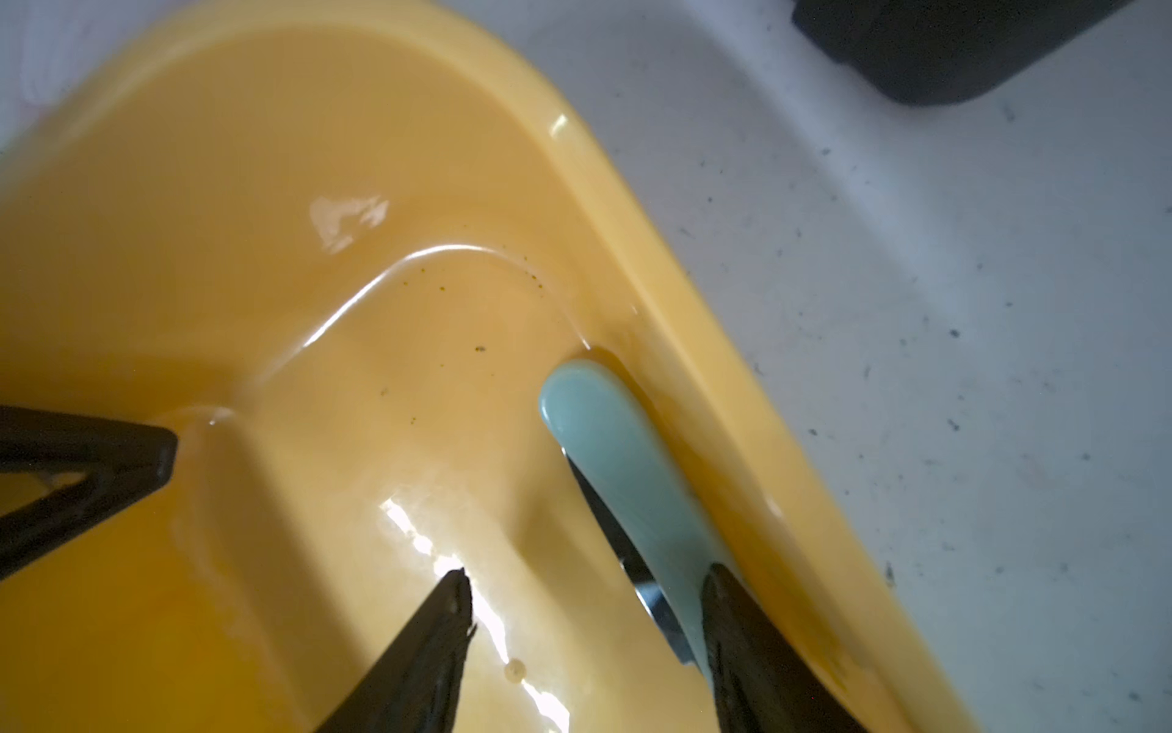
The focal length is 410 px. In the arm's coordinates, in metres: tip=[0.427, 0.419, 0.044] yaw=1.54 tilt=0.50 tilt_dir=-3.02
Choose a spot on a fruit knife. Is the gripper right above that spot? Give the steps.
Fruit knife: pixel (624, 469)
Where the gripper would land: (588, 560)
Error right in the image ≈ 0.010 m
Error up in the image ≈ 0.026 m
Image right, in the arm's axes = (cos(yaw), sin(yaw)) = (cos(1.54), sin(1.54)) = (0.031, 1.000)
Image up, in the arm's axes = (-sin(yaw), cos(yaw)) = (-1.000, 0.031)
Move = error right * image right + error up * image up = 0.010 * (0.031, 1.000) + 0.026 * (-1.000, 0.031) = (-0.026, 0.011) m
New position = tip + move = (0.427, 0.419) + (-0.026, 0.011) = (0.401, 0.430) m
Distance to move = sqrt((-0.026)^2 + 0.011^2) = 0.028 m
Lined up (within 0.02 m)? 0.028 >= 0.02, so no
